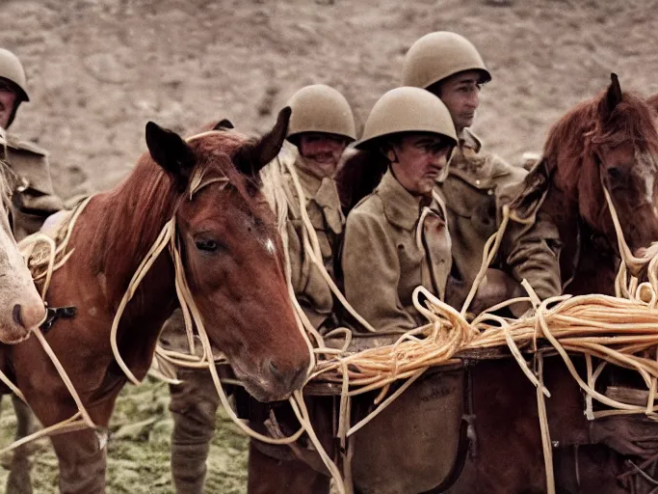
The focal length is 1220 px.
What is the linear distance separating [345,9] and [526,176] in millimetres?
13448

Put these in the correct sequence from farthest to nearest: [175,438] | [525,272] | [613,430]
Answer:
[175,438]
[525,272]
[613,430]

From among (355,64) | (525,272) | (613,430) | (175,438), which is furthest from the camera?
(355,64)

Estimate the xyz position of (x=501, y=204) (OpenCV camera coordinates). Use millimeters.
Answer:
(719, -179, 5079)

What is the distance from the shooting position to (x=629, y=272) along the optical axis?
4292 millimetres

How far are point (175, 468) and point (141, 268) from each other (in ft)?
6.56

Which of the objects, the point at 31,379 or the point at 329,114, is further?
the point at 329,114

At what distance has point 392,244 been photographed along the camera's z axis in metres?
4.45

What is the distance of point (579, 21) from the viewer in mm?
18269

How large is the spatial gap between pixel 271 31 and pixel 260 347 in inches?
552

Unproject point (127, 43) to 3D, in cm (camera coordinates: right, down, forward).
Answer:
(-271, -273, 1647)

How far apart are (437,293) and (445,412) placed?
71 cm

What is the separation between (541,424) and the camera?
3.78 metres

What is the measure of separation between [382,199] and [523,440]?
1101mm

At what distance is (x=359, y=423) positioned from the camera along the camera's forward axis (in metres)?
3.99

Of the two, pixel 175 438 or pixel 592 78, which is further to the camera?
pixel 592 78

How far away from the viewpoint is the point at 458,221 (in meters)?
5.25

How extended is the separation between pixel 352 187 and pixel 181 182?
173 centimetres

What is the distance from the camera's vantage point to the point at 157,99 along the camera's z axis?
51.9 feet

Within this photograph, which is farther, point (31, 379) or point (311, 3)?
point (311, 3)

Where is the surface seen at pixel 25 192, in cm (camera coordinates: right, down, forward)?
(-153, -27, 619)

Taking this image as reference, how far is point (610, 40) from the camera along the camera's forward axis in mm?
17982

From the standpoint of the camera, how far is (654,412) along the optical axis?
3.56 metres
